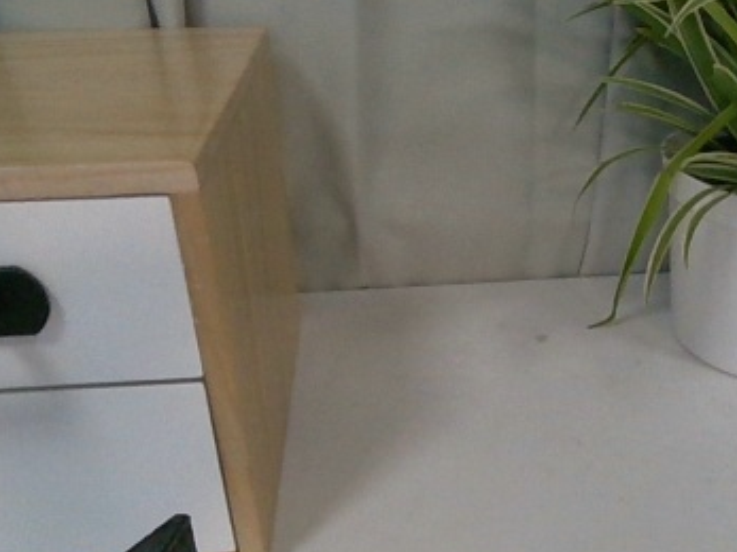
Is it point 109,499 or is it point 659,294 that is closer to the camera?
point 109,499

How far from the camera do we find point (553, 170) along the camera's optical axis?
24.78 inches

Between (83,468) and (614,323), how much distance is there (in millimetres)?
383

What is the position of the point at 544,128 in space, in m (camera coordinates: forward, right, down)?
(0.615, 0.129, -0.107)

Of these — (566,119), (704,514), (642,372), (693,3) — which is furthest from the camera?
(566,119)

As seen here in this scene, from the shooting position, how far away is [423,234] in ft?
2.16

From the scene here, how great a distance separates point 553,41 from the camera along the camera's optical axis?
0.59 m

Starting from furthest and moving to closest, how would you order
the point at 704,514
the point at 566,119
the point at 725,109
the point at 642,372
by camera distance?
the point at 566,119 → the point at 642,372 → the point at 725,109 → the point at 704,514

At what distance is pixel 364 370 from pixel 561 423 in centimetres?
14.0

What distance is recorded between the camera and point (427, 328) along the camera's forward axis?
61.5 centimetres

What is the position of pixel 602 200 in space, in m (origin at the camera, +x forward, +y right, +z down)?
(0.641, 0.179, -0.058)

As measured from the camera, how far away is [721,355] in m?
0.54

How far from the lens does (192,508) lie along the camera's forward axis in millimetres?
388

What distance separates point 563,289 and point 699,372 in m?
0.14

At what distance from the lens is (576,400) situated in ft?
1.73

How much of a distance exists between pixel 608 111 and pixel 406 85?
143 millimetres

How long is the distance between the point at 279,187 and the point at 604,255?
27.0 cm

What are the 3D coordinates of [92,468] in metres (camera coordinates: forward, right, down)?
(0.376, -0.119, 0.084)

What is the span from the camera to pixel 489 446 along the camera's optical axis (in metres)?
0.49

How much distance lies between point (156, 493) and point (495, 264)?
1.203ft

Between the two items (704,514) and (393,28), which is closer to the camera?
(704,514)

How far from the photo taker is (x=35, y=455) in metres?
0.37

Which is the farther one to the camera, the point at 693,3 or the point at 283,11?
the point at 283,11
